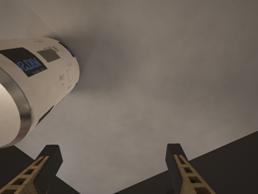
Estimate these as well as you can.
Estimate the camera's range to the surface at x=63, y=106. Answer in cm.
From where the picture was taken, the surface at x=63, y=106 is about 20.9 centimeters away.
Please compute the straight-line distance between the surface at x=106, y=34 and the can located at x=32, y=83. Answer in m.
The surface at x=106, y=34 and the can located at x=32, y=83 are 0.106 meters apart.
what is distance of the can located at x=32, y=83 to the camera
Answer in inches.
In camera coordinates, the can located at x=32, y=83 has a depth of 3.7 inches.
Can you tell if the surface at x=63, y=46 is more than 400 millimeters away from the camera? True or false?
False.
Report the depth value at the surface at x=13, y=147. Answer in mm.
The distance from the camera to the surface at x=13, y=147 is 1465 millimeters.
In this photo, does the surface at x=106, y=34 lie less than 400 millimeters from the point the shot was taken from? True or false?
True.
